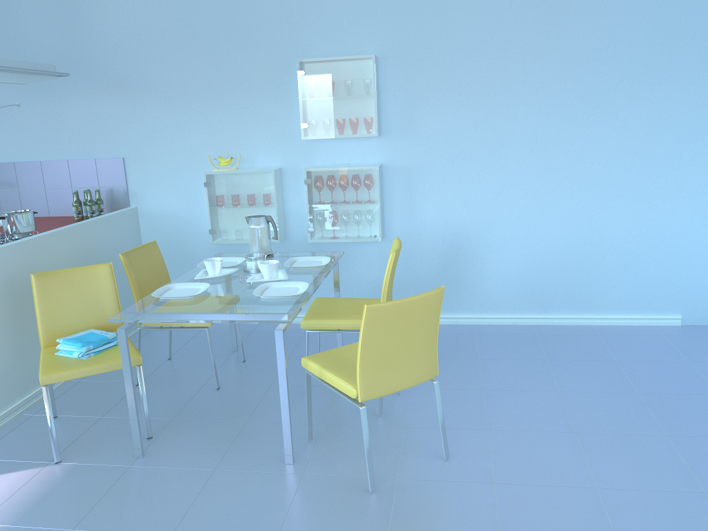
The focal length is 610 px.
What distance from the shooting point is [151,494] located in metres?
2.25

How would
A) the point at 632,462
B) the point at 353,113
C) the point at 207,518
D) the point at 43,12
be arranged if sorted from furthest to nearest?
the point at 43,12 → the point at 353,113 → the point at 632,462 → the point at 207,518

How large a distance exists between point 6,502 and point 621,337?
3.14 meters

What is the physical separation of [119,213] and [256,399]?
64.0 inches

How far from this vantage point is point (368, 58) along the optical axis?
135 inches

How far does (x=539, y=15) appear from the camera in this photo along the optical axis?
3.40 meters

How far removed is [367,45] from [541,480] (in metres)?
2.54

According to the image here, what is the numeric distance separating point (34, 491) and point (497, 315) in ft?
8.70

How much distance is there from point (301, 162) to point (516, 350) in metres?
1.71

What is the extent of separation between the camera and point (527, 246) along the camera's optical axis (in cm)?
372

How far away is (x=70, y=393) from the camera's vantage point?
3.13 m

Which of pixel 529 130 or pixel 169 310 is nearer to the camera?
pixel 169 310

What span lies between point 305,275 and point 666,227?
2.17 m

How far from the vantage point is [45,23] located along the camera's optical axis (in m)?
3.84

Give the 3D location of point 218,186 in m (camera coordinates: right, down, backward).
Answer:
(-0.83, -0.48, -3.76)

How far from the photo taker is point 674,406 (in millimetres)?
2701

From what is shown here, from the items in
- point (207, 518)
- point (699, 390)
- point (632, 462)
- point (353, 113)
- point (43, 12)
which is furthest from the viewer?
point (43, 12)

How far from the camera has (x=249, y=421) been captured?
2.75m

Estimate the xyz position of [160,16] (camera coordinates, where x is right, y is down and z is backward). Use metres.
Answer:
(-1.18, -1.51, -3.72)

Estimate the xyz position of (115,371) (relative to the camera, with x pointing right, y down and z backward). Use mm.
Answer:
(-1318, 587, -3394)

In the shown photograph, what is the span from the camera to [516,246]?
373 cm

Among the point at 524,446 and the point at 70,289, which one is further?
the point at 70,289

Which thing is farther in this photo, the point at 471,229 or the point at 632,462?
the point at 471,229
